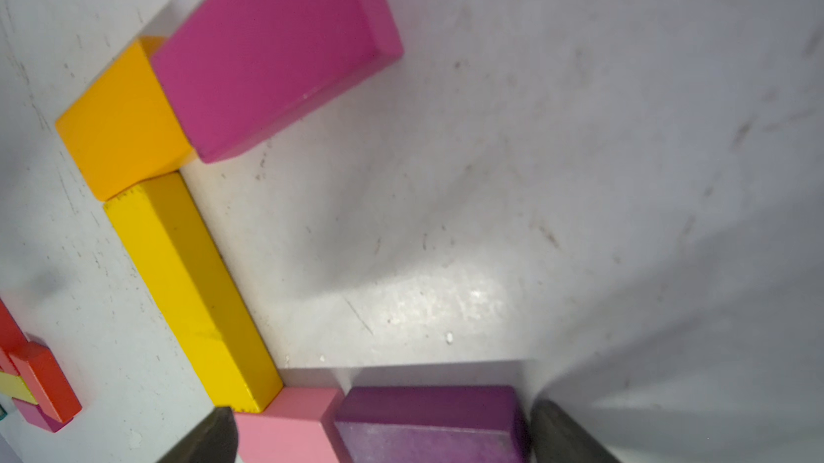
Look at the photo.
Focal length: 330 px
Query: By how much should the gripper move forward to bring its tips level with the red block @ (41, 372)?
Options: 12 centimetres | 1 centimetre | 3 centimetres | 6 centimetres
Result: 12 centimetres
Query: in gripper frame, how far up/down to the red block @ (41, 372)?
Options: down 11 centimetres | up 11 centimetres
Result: down 11 centimetres
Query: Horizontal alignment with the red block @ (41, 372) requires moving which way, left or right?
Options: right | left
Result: left
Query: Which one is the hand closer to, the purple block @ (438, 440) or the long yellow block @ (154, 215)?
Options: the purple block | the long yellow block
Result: the purple block
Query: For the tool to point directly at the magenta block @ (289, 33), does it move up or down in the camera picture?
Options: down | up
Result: up
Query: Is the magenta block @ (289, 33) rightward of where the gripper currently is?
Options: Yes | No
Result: No
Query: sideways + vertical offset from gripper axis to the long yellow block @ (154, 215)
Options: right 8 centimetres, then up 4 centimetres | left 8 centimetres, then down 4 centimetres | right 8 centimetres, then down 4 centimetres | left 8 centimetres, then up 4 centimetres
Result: left 8 centimetres, then up 4 centimetres
